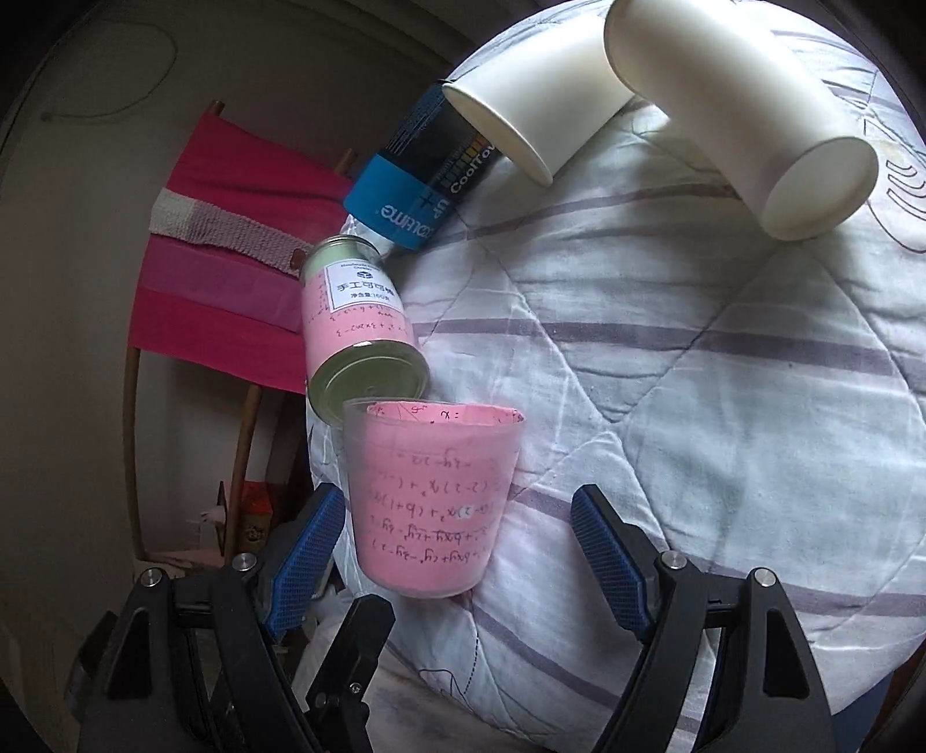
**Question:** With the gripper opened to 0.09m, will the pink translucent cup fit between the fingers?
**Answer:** yes

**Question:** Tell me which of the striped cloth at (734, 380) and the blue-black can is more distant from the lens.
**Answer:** The blue-black can is farther.

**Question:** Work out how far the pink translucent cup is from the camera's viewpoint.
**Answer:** Roughly 0.106m from the viewpoint.

